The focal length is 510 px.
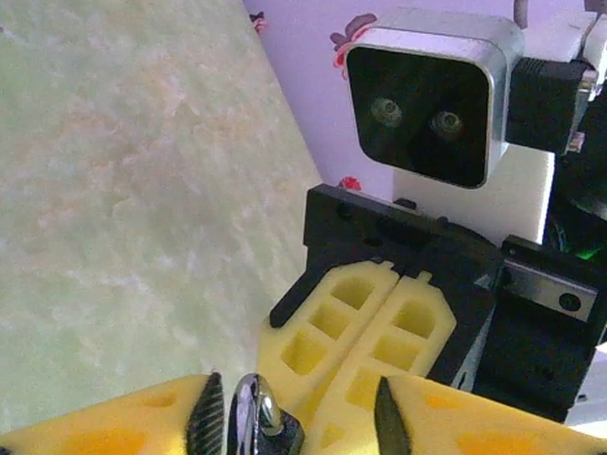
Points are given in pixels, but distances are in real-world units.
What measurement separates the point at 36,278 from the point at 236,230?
22.1 cm

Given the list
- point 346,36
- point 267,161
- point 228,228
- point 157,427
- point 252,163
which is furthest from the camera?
point 346,36

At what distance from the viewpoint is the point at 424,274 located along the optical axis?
149mm

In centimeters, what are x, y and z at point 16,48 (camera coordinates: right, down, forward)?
(-18.3, -11.4, 31.5)

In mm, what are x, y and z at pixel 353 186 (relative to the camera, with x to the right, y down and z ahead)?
(76, -64, 782)

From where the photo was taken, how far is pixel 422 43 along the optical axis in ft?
0.432

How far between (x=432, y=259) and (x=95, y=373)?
21.4 cm

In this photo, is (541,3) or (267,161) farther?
(541,3)

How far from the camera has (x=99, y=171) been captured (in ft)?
1.124

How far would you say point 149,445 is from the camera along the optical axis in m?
0.066

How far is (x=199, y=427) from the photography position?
0.263ft

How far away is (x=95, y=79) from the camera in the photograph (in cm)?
37.3

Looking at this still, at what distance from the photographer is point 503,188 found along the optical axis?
0.520ft

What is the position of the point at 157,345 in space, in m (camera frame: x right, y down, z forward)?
(-0.095, 0.077, 0.333)

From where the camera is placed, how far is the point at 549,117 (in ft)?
0.436

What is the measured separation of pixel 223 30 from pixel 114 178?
34.4 cm

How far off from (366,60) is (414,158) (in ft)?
0.105

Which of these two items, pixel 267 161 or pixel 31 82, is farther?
pixel 267 161

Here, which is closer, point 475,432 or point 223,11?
point 475,432

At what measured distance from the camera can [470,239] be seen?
16.3 cm

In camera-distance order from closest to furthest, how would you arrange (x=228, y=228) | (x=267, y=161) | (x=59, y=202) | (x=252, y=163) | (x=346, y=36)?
(x=59, y=202) < (x=228, y=228) < (x=252, y=163) < (x=267, y=161) < (x=346, y=36)

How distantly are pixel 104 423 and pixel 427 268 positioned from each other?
0.104 meters
